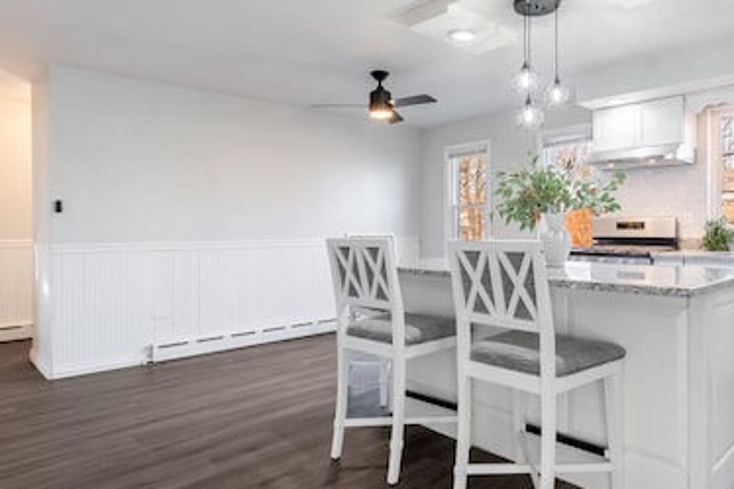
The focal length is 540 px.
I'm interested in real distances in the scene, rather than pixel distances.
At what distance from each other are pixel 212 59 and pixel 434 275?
269 centimetres

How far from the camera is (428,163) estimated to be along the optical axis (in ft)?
22.8

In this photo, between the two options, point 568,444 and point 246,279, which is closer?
point 568,444

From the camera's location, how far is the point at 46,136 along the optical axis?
4703 mm

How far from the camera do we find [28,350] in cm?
574

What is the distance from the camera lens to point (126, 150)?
16.1 feet

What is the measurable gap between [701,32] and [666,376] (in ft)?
8.38

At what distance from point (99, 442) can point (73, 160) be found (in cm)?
240

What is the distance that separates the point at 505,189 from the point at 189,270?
3.50 meters

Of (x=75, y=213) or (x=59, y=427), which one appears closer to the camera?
(x=59, y=427)

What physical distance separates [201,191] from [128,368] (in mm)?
1623

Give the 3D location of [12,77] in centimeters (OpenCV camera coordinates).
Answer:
(-290, -142, 510)

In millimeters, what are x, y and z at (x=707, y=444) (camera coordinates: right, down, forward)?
(1273, 749, 1858)

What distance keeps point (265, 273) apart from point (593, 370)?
4.21m

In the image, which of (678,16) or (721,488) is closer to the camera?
(721,488)

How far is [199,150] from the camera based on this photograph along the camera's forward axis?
5293 mm

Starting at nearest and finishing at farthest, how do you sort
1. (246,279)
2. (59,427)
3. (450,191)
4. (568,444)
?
(568,444)
(59,427)
(246,279)
(450,191)

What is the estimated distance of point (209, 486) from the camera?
2604mm

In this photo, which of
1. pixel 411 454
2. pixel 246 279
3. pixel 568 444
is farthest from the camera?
pixel 246 279

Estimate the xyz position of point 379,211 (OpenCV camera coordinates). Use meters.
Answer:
(0.20, -0.42, 6.66)

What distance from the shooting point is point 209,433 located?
326 centimetres

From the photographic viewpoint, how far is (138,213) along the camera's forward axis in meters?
5.01

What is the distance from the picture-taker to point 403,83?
4799mm
